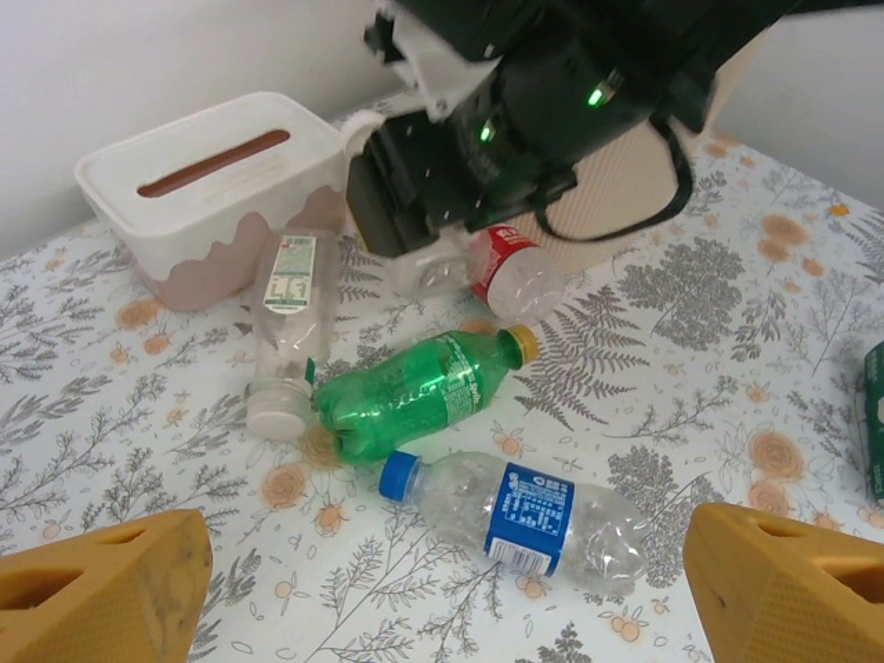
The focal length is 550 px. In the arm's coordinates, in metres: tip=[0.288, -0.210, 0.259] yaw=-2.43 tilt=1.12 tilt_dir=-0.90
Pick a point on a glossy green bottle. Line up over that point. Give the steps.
Glossy green bottle: at (439, 380)
Where the gripper would land: below the picture
Offset right in the picture: about 0.011 m
Offset up in the picture: about 0.164 m
Picture right, in the arm's axes = (cos(yaw), sin(yaw)) = (cos(-2.43), sin(-2.43)) = (-0.757, -0.653)
Picture up, in the arm's axes = (-sin(yaw), cos(yaw)) = (0.653, -0.757)
Move = offset right * picture right + offset up * picture up = 0.011 * (-0.757, -0.653) + 0.164 * (0.653, -0.757) = (0.099, -0.131) m
Goal = tip + move = (0.288, -0.210) + (0.099, -0.131) = (0.387, -0.341) m
Distance to move = sqrt(0.099^2 + (-0.131)^2) = 0.164 m
Lined up already (within 0.02 m)? 0.164 >= 0.02, so no
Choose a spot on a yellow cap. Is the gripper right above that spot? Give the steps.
Yellow cap: at (529, 348)
Where the gripper would land: below the picture
Offset right in the picture: about 0.076 m
Offset up in the picture: about 0.205 m
Picture right, in the arm's axes = (cos(yaw), sin(yaw)) = (cos(-2.43), sin(-2.43)) = (-0.757, -0.653)
Picture up, in the arm's axes = (-sin(yaw), cos(yaw)) = (0.653, -0.757)
Move = offset right * picture right + offset up * picture up = 0.076 * (-0.757, -0.653) + 0.205 * (0.653, -0.757) = (0.076, -0.205) m
Goal = tip + move = (0.288, -0.210) + (0.076, -0.205) = (0.364, -0.415) m
Distance to move = sqrt(0.076^2 + (-0.205)^2) = 0.219 m
Lined up (within 0.02 m)? 0.219 >= 0.02, so no
